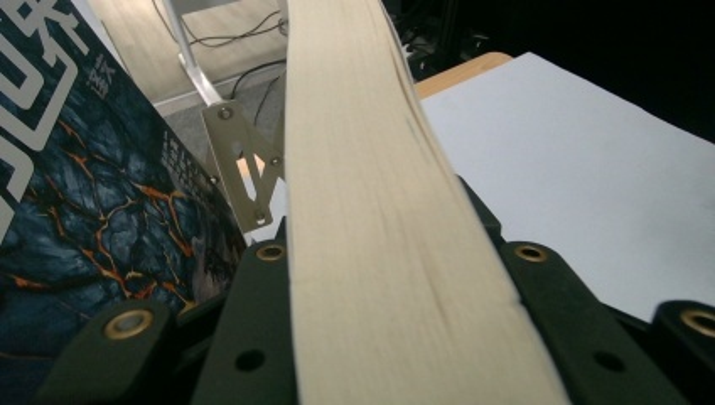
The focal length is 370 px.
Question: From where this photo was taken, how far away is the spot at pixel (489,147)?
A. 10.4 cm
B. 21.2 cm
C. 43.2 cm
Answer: C

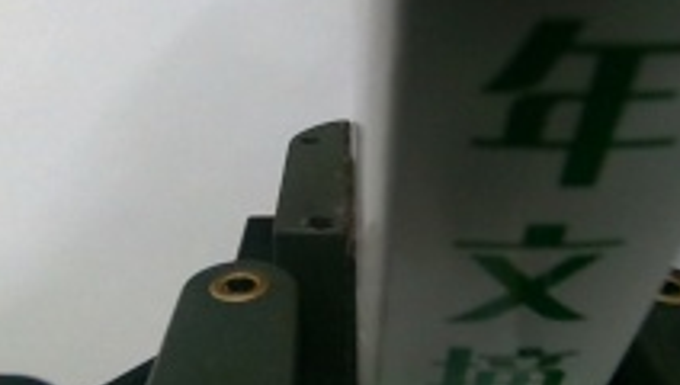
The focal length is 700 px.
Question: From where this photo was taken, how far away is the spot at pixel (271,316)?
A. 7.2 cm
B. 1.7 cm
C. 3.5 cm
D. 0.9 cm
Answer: A

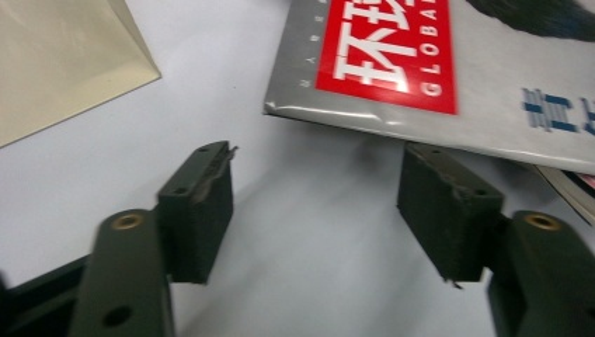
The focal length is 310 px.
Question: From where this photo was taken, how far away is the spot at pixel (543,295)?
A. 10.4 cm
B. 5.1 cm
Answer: B

